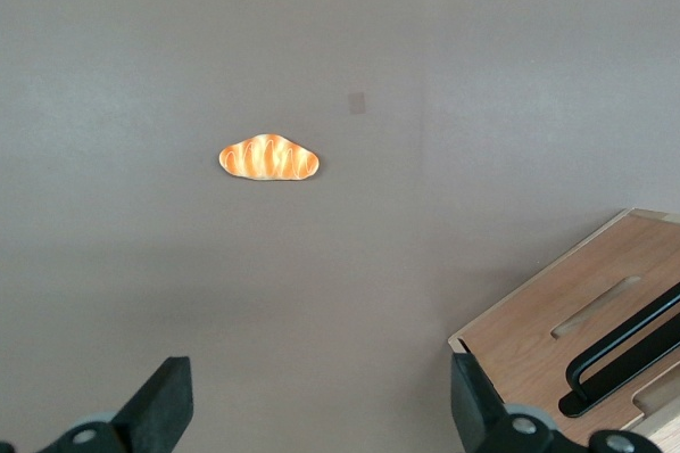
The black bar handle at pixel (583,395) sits 391 mm from the camera.
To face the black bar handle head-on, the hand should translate 221 mm right and 158 mm down.
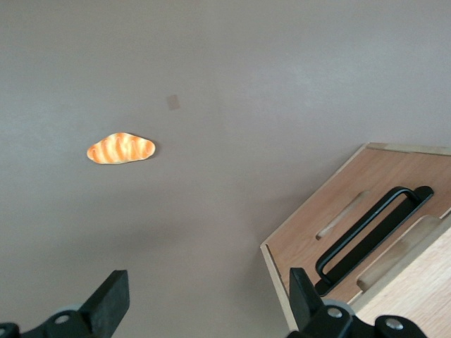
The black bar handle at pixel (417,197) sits 354 mm from the camera.
